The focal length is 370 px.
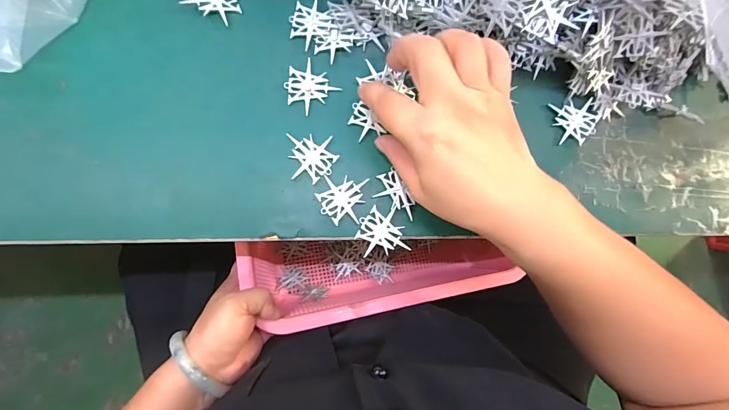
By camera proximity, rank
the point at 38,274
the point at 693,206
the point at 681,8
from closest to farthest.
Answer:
1. the point at 681,8
2. the point at 693,206
3. the point at 38,274

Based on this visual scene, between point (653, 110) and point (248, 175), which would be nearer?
point (248, 175)

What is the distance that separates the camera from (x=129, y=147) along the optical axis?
10.21 inches

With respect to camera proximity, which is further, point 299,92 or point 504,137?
point 299,92

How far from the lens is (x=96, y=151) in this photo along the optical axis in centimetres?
25.6

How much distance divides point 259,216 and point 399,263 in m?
0.224

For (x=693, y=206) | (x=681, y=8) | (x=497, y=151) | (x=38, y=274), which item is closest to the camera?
(x=497, y=151)

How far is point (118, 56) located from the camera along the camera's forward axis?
264 mm

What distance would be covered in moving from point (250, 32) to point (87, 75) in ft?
0.384

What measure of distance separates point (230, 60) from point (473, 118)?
183 mm

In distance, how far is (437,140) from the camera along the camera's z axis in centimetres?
20.5

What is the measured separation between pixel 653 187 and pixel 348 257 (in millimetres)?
294

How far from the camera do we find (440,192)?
22.0cm

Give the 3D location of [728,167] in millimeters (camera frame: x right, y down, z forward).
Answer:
(305, -31, 308)

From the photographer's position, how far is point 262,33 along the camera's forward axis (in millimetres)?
275

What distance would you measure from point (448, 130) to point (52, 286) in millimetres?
1049

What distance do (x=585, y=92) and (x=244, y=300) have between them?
12.54 inches

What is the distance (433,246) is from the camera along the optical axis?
0.457 m

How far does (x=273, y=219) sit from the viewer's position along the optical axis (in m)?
0.264

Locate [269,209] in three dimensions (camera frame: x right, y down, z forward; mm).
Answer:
(-69, 4, 264)

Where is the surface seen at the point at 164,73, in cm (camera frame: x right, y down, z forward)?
(-14.6, -9.6, 26.7)

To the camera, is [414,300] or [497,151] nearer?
[497,151]

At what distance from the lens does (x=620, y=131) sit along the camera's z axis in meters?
0.303
